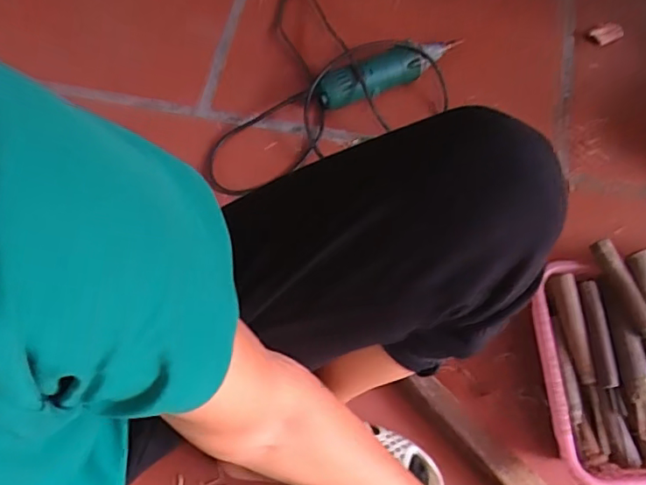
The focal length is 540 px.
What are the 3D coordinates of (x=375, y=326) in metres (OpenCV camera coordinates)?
(0.032, 0.052, 0.329)

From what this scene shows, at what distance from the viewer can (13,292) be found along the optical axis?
137 mm

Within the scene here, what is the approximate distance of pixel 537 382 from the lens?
2.071 feet

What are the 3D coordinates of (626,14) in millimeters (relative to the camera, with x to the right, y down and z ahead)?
(472, -355, 838)

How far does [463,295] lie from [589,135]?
1.908ft

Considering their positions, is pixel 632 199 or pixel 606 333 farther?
pixel 632 199

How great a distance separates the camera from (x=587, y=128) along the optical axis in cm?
77.3

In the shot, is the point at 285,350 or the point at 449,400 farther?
the point at 449,400

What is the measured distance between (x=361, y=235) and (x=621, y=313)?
1.321ft

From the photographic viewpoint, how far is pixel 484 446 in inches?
22.36

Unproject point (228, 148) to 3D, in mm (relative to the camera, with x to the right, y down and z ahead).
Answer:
(-136, -136, 777)

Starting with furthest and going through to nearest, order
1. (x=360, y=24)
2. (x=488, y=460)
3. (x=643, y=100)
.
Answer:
1. (x=360, y=24)
2. (x=643, y=100)
3. (x=488, y=460)

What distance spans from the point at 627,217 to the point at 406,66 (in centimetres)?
36.3

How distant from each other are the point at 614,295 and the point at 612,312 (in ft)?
0.059

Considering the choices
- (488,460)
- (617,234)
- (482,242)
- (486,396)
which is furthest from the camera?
(617,234)

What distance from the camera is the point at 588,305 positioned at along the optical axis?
1.921 ft

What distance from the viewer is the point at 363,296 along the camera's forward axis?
0.319 m

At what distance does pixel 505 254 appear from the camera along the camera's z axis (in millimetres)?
285

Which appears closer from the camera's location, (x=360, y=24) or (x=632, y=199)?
(x=632, y=199)

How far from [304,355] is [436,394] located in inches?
11.32

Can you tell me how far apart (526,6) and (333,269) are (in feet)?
2.610

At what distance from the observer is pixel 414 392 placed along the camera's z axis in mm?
600

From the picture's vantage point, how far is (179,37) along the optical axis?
104.3cm
